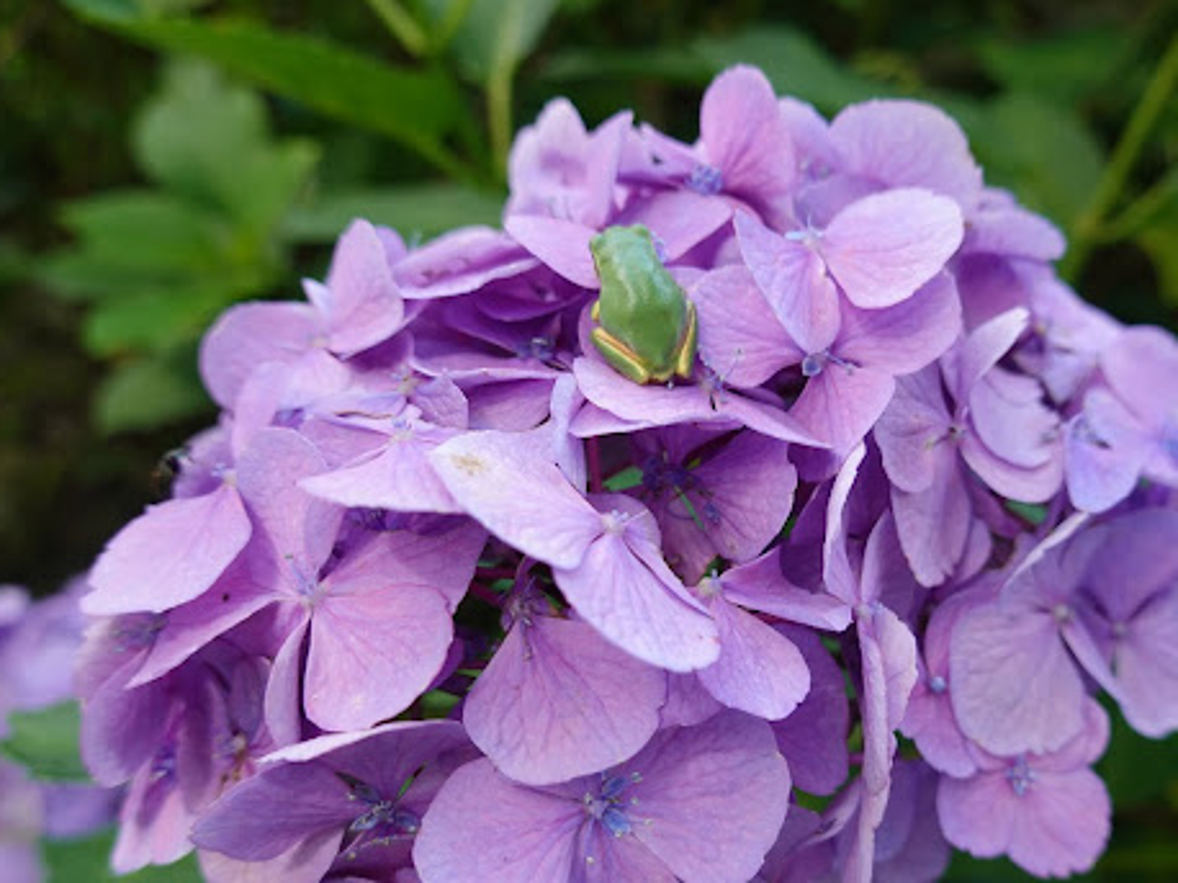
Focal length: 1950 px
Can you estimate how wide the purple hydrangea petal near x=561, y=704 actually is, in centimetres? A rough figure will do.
2 centimetres
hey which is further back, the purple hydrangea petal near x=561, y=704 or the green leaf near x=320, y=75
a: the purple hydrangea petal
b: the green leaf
b
